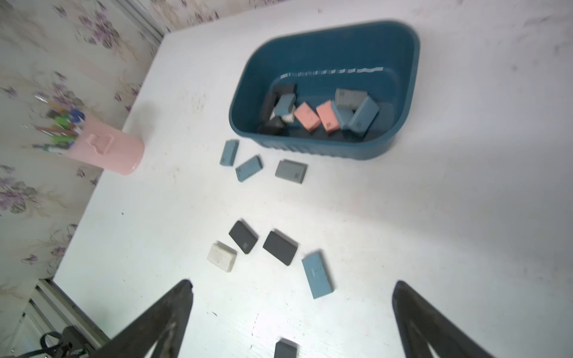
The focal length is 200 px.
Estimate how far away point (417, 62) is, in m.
0.214
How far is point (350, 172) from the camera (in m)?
0.275
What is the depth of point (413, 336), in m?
0.081
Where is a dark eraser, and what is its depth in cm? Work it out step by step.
Position in the image: (241, 234)
Edges: (233, 226), (253, 247)
Span in the image = √((253 - 233)² + (247 - 226)²) = 29 px
Real span ≈ 4.5 cm
Distance from the camera = focal length · real span / span in the image = 200 · 4.5 / 29 = 31.0 cm
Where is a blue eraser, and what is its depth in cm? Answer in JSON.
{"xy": [315, 270], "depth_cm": 24.7}
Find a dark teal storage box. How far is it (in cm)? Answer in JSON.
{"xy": [365, 57], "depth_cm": 29.4}
